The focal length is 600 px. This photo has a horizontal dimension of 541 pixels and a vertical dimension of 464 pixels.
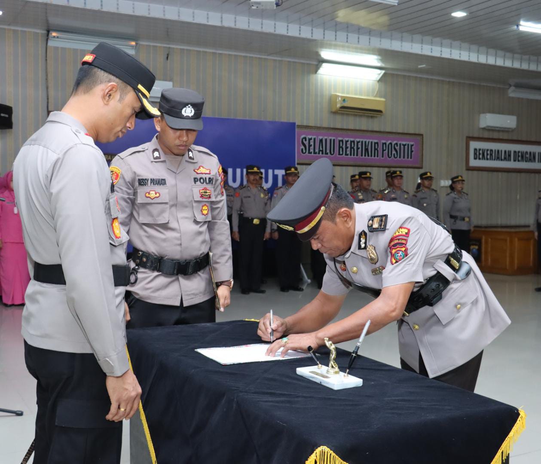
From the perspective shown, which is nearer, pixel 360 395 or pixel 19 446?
pixel 360 395

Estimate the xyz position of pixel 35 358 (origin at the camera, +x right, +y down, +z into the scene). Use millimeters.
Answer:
(-626, 339, 1596)

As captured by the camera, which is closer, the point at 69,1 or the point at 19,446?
the point at 19,446

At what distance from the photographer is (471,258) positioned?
2.26m

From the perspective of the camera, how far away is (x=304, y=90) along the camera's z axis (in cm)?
941

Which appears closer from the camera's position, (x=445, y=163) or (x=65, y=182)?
(x=65, y=182)

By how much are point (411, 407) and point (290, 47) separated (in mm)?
7565

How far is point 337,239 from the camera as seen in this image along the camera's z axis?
6.30ft

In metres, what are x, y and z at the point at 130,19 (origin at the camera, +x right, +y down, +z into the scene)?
(-1.59, -2.43, 6.82)

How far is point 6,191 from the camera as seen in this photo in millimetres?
6781

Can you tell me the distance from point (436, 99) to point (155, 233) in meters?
9.20

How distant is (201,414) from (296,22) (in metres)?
6.58

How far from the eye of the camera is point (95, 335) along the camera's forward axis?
147 cm

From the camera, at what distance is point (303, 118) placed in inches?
371

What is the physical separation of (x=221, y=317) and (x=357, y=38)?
13.9 ft

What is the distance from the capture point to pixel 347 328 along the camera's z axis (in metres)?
1.85

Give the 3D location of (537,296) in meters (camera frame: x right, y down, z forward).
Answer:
(3.52, 0.85, 7.89)

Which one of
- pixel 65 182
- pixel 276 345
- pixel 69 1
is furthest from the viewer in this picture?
pixel 69 1

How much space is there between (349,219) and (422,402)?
2.14ft

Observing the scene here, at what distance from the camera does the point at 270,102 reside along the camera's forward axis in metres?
9.15

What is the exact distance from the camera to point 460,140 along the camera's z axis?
1108cm

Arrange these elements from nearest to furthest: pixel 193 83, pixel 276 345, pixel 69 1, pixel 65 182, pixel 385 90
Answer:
pixel 65 182 < pixel 276 345 < pixel 69 1 < pixel 193 83 < pixel 385 90

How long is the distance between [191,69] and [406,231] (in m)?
7.15
